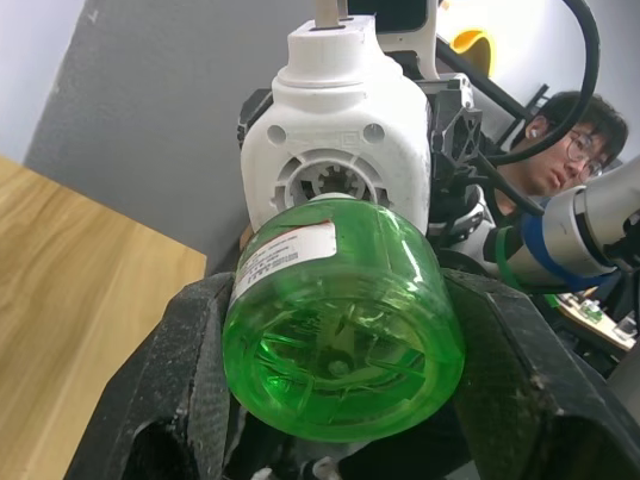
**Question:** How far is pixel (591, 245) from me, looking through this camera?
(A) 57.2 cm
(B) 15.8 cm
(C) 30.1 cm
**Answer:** (C)

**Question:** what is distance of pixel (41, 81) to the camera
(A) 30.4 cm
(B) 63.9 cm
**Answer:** (B)

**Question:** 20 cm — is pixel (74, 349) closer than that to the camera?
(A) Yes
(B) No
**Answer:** (B)

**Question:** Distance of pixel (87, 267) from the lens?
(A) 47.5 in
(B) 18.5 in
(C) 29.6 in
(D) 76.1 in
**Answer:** (B)

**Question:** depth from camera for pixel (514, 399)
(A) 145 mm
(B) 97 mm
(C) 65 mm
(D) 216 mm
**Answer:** (C)

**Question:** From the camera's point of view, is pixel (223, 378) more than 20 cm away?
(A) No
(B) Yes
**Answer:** (A)

